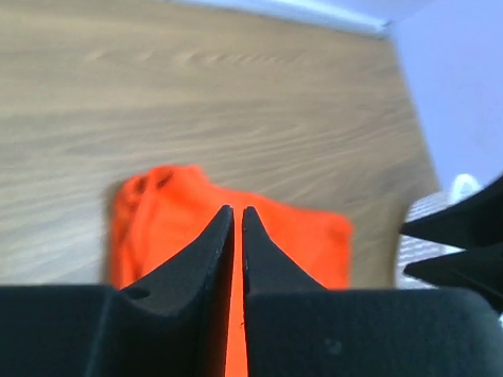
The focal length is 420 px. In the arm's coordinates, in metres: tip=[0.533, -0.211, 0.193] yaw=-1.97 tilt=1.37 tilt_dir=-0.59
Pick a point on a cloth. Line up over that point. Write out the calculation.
Cloth: pixel (165, 206)
Spot straight below the gripper: (59, 270)
Error right in the image ≈ 0.067 m
Error up in the image ≈ 0.054 m
Image right, in the arm's axes = (cos(yaw), sin(yaw)) = (cos(-1.97), sin(-1.97)) = (-0.389, -0.921)
Image up, in the arm's axes = (-sin(yaw), cos(yaw)) = (0.921, -0.389)
Move = error right · image right + error up · image up = 0.067 · (-0.389, -0.921) + 0.054 · (0.921, -0.389) = (0.024, -0.083) m
New position = tip + move = (0.533, -0.211) + (0.024, -0.083) = (0.557, -0.294) m
Distance to move = √(0.024² + (-0.083)²) = 0.086 m
Lined up before the move (within 0.02 m)? 0.086 ≥ 0.02, so no
